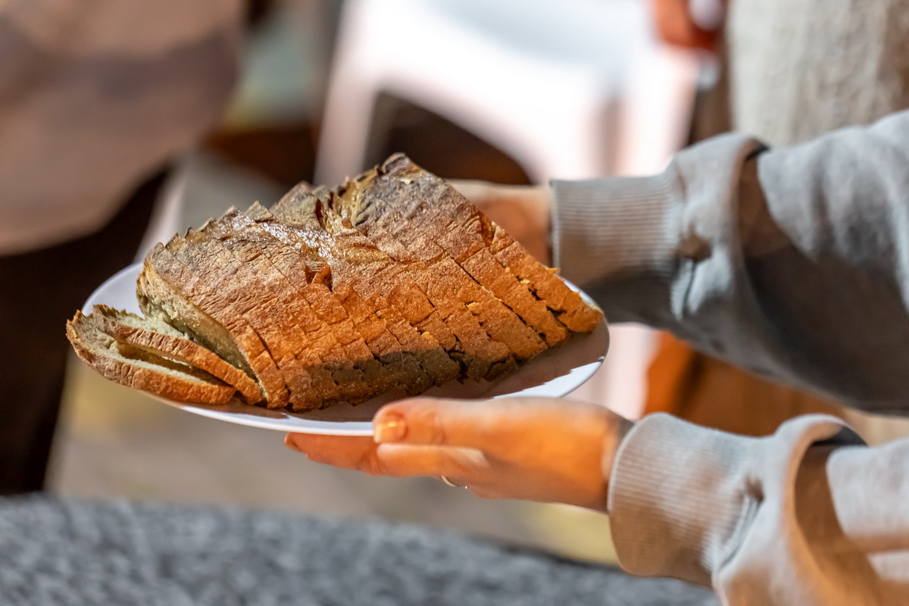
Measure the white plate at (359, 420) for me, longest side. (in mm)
250 mm
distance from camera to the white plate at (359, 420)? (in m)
0.657 m
